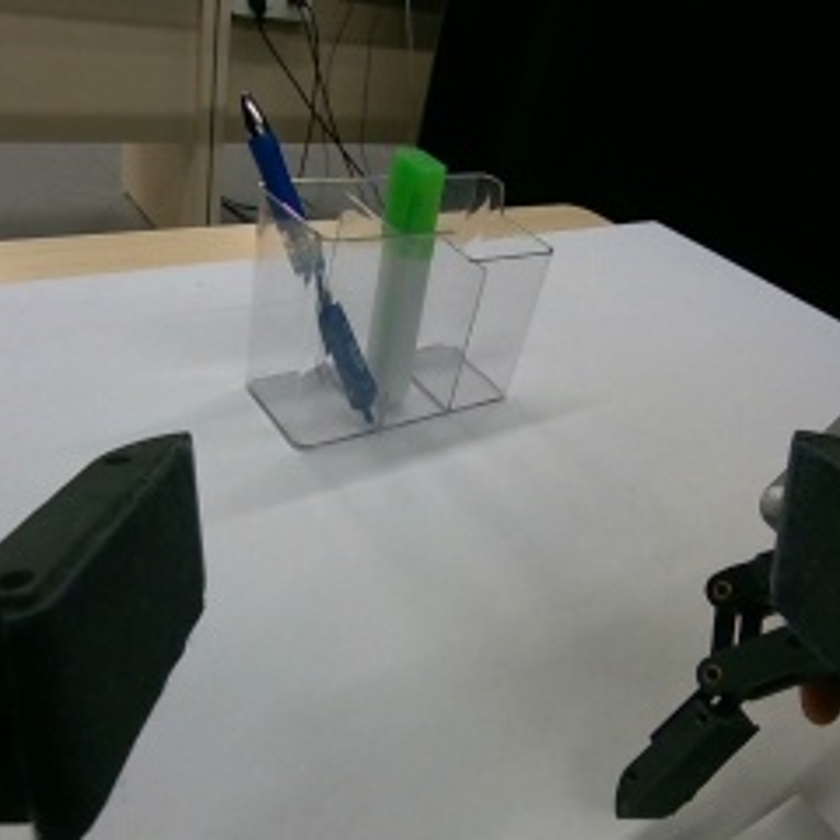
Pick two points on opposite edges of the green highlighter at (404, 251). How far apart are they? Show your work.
Real size ≈ 10.3 cm
Edge pixels: (381, 389), (422, 151)
Size in pixels = √((422 − 381)² + (389 − 151)²) = 242 px
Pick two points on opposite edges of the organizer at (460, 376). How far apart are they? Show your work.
Real size ≈ 13.2 cm
Edge pixels: (255, 314), (535, 307)
Size in pixels = √((535 − 255)² + (314 − 307)²) = 280 px
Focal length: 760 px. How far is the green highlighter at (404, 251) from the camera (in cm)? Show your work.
Distance = focal length × real size / size in pixels = 760 × 10.3 / 242 = 32.3 cm
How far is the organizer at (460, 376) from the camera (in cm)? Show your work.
Distance = focal length × real size / size in pixels = 760 × 13.2 / 280 = 35.8 cm
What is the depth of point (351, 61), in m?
1.643
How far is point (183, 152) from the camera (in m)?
1.711
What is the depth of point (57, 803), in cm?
6.7
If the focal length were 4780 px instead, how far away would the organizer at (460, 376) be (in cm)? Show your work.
Distance = focal length × real size / size in pixels = 4780 × 13.2 / 280 = 225.3 cm
